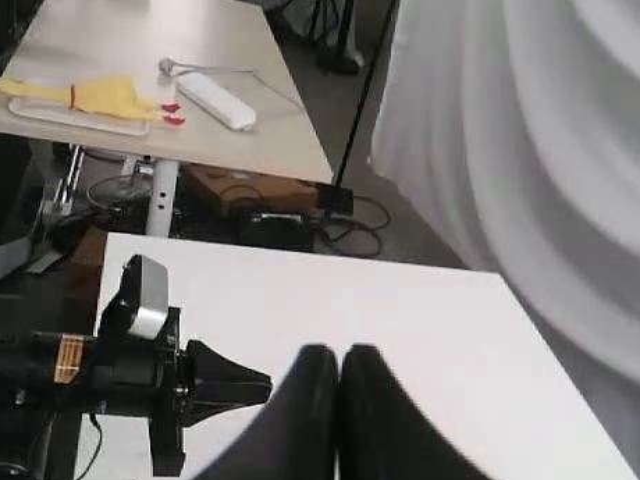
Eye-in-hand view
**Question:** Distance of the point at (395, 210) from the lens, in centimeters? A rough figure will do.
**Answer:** 275 cm

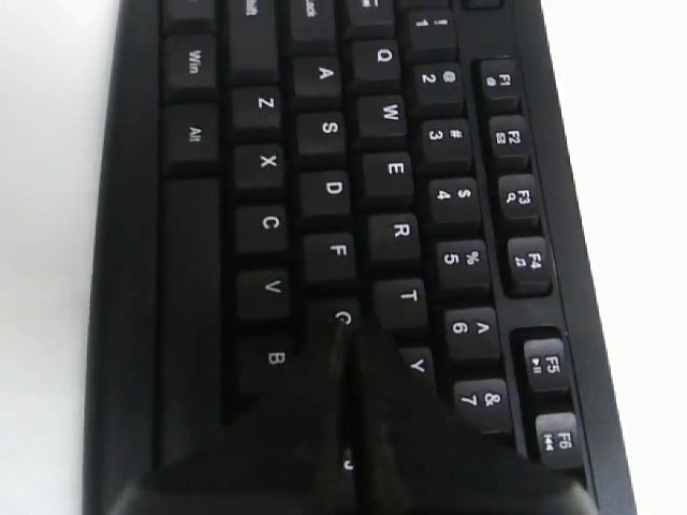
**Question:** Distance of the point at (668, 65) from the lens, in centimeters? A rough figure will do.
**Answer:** 20 cm

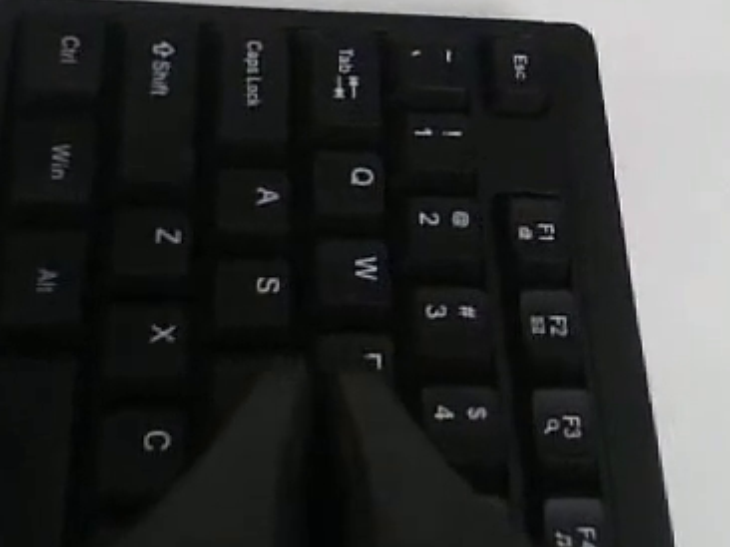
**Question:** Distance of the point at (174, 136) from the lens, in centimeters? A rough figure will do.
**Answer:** 19 cm

